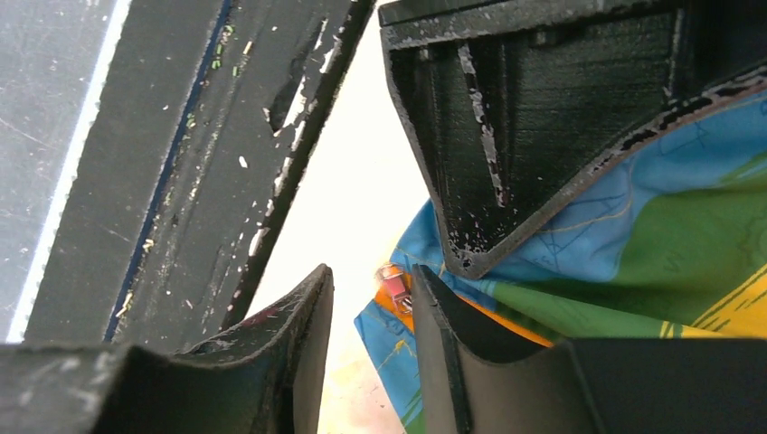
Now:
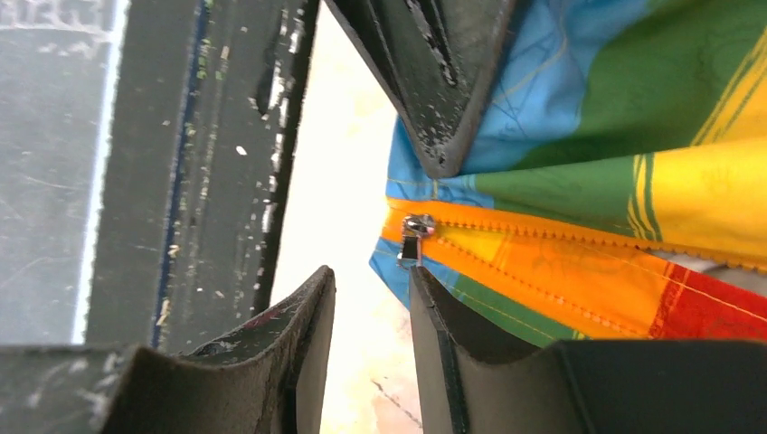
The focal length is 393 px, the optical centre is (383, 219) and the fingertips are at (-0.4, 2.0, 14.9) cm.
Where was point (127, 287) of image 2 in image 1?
[90, 270]
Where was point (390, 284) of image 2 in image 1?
[370, 349]
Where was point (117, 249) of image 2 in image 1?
[85, 226]
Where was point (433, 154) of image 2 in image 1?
[460, 255]
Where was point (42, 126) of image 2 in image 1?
[23, 65]
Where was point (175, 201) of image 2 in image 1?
[159, 194]
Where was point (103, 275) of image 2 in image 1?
[65, 248]
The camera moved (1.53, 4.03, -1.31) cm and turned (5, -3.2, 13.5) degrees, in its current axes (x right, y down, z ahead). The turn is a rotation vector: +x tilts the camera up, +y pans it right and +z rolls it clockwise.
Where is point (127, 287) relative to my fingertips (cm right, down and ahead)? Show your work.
In image 1: (90, 270)
Lens distortion: small
With the camera's turn undone = (90, 270) rotated by (-5, 3.2, -13.5) degrees = (140, 366)
Parallax in y = 366 - 287 = 79 px
Pixels from centre = 366 - 219 = 147 px
Depth = (focal length * move down - pixels from centre * move ahead) / parallax = (393 * 4.03 - 147 * (-1.31)) / 79 = (1583.79 - (-192.57)) / 79 = 1776.36 / 79 = 22.5 cm
Right of the camera ≈ -14.9 cm
Down from the camera ≈ 3.9 cm
Offset = (right, down, depth) - fingertips = (-14.9, 3.9, 22.5) - (-0.4, 2.0, 14.9) = (-14.5, 1.9, 7.6) cm
Between the fingers? no
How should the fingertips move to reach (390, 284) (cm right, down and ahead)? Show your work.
In image 1: (370, 349)
Lens distortion: small
With the camera's turn undone = (370, 349) rotated by (-5, 3.2, -13.5) degrees = (428, 385)
Parallax in y = 385 - 284 = 101 px
Pixels from centre = 385 - 219 = 166 px
Depth = (focal length * move down - pixels from centre * move ahead) / parallax = (393 * 4.03 - 166 * (-1.31)) / 101 = (1583.79 - (-217.46)) / 101 = 1801.25 / 101 = 17.8 cm
Right of the camera = (x - centre x) * depth / focal length = (390 - 383) * 17.8 / 393 = 0.3 cm
Down from the camera = (y - centre y) * depth / focal length = (284 - 219) * 17.8 / 393 = 2.9 cm
Offset = (right, down, depth) - fingertips = (0.3, 2.9, 17.8) - (-0.4, 2.0, 14.9) = (0.7, 0.9, 2.9) cm
Between the fingers? no
